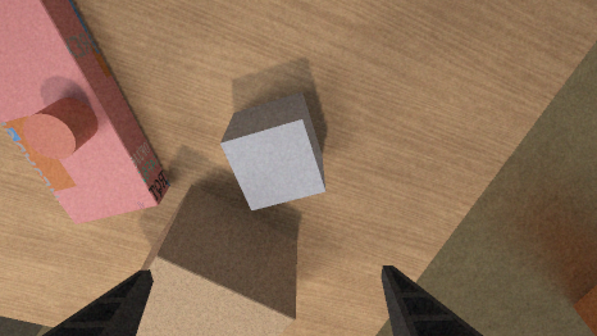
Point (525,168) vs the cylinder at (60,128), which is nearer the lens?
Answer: the cylinder at (60,128)
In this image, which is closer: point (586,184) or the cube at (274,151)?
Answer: the cube at (274,151)
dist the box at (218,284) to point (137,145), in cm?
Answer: 12.6 centimetres
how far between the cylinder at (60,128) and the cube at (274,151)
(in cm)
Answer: 13.5 centimetres
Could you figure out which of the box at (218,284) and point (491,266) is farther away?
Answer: point (491,266)
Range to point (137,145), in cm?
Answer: 29.3 centimetres
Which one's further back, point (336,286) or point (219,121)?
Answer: point (336,286)
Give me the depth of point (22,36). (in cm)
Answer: 24.0 centimetres
